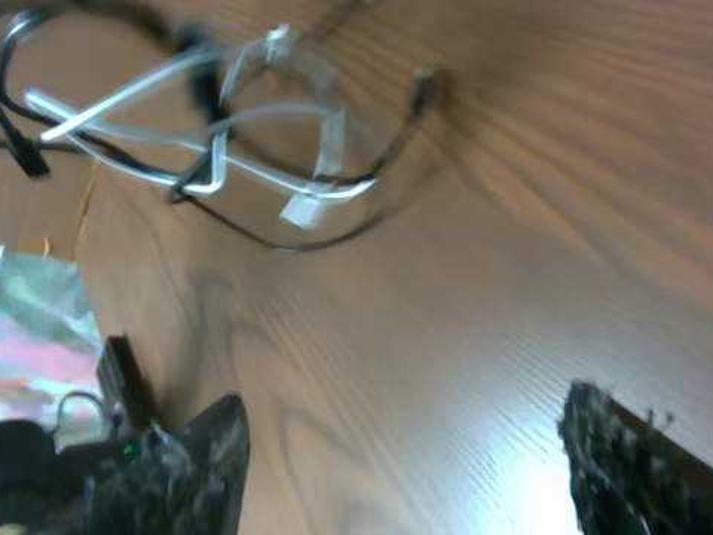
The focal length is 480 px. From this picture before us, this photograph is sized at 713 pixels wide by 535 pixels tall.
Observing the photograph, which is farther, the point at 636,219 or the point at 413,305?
the point at 413,305

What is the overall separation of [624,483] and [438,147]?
9.96 inches

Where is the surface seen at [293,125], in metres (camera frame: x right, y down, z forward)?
(-0.054, -0.125, 0.428)

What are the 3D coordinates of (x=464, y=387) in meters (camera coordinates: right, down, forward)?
(0.059, 0.066, 0.261)

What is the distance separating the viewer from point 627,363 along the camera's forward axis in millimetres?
201

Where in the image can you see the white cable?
[140,89]

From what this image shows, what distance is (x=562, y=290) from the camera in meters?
0.227

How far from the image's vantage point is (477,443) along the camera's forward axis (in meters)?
0.251

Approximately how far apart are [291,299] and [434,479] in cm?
18.2

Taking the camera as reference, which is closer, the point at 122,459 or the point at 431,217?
the point at 431,217

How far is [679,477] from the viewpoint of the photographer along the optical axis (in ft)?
0.199

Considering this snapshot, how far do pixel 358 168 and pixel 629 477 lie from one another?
12.04 inches

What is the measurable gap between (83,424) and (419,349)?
47.9 centimetres

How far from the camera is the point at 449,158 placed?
0.290 m

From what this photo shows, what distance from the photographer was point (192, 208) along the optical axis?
0.560m

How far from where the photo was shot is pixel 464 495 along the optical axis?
252 mm

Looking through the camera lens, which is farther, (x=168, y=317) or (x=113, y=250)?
(x=113, y=250)

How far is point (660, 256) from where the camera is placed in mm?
196
